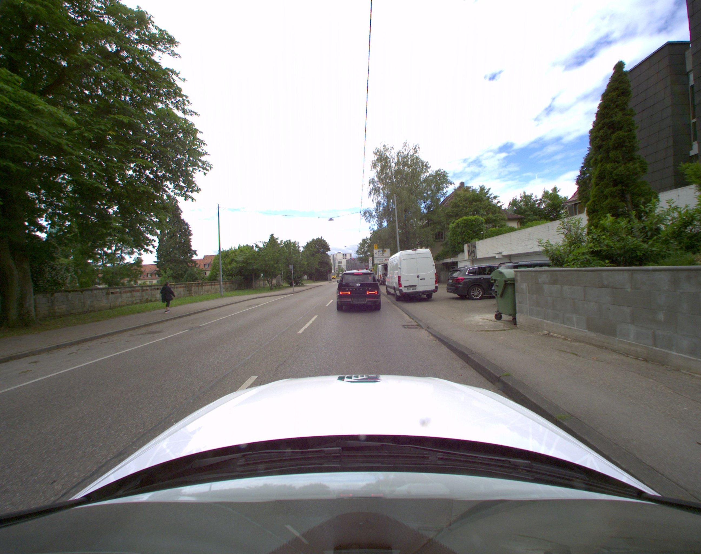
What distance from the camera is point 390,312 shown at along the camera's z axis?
34.7 feet

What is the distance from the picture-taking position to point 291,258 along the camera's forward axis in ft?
137

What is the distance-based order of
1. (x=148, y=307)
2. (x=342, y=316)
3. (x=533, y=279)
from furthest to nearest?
1. (x=148, y=307)
2. (x=342, y=316)
3. (x=533, y=279)

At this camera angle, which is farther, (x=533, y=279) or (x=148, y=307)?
(x=148, y=307)

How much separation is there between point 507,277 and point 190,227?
6382cm

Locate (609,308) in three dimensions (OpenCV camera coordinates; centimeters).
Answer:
(396, 50, 409)

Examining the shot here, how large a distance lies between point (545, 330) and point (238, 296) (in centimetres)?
2306

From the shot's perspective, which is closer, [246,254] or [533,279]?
[533,279]

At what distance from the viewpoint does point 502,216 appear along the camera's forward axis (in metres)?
29.0

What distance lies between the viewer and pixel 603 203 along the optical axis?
6.18 meters

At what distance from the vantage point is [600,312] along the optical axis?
423 centimetres

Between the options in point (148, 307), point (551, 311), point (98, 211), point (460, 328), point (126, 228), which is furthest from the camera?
point (148, 307)

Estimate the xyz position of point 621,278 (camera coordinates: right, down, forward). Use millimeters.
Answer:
(3936, 47, 3874)

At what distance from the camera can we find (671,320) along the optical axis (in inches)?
129

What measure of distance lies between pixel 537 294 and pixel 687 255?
7.68ft

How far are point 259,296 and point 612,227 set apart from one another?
22386 millimetres

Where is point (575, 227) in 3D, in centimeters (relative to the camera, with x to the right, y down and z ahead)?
(561, -122, 670)

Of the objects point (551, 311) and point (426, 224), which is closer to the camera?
point (551, 311)

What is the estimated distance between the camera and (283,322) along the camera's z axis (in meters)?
8.73

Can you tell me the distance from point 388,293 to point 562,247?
489 inches

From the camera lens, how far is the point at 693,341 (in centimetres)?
308

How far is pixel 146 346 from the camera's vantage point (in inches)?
265

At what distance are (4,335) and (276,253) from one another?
78.9 ft
